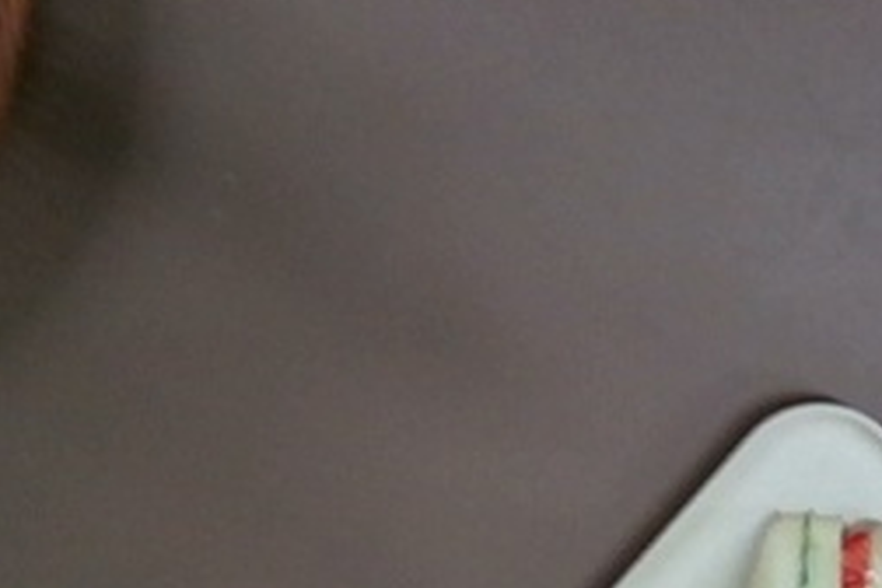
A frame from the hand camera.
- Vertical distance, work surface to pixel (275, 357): 0 mm.
